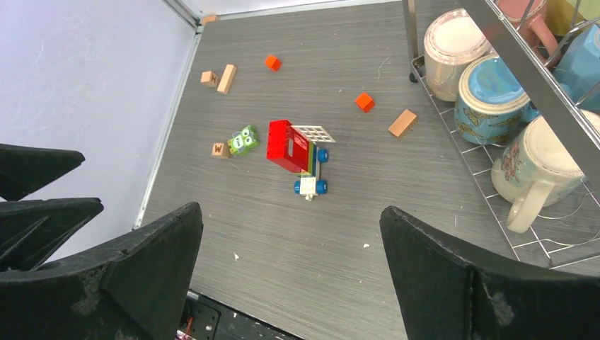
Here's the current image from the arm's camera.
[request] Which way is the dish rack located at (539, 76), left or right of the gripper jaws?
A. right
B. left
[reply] A.
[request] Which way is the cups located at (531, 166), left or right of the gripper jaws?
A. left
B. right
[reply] B.
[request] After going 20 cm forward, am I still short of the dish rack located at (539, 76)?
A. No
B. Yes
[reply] A.
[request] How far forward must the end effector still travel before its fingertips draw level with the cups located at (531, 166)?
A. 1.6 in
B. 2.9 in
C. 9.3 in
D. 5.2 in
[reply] D.
